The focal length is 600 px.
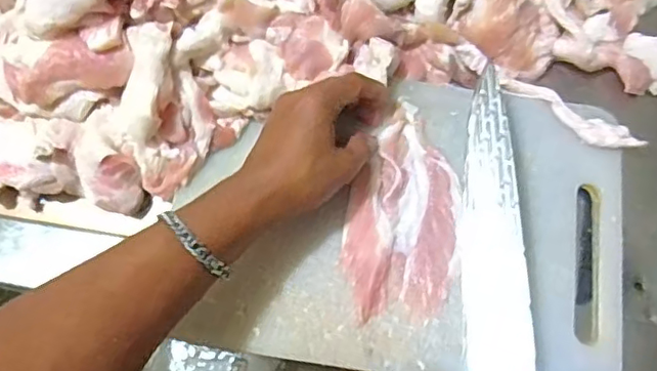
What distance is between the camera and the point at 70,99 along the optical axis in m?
0.46

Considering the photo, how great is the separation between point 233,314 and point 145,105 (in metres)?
0.17

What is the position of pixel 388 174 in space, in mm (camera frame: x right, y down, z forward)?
(47, -8, 471)

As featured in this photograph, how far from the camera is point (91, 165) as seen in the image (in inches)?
18.25

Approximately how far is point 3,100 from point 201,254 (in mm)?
236

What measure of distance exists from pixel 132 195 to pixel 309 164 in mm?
155

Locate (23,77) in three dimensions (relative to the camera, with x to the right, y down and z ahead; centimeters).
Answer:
(-22.2, -7.8, 43.9)

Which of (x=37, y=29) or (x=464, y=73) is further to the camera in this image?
(x=464, y=73)

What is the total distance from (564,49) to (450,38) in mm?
95

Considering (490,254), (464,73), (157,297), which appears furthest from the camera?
(464,73)

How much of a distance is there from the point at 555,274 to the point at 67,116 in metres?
0.39

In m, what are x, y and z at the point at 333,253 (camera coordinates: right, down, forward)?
(0.003, 0.051, 0.452)

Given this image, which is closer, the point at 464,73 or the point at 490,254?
the point at 490,254

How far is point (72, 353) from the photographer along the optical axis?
0.29 meters

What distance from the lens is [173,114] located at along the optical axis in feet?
1.51

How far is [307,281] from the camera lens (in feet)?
1.47

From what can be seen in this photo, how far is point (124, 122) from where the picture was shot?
0.46 meters

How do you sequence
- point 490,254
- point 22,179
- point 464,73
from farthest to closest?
1. point 464,73
2. point 22,179
3. point 490,254

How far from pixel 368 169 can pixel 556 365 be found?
0.20 m

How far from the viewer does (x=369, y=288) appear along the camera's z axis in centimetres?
43.8

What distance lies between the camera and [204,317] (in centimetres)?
42.8

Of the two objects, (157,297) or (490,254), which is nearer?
(157,297)

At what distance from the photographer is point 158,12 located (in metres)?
0.44
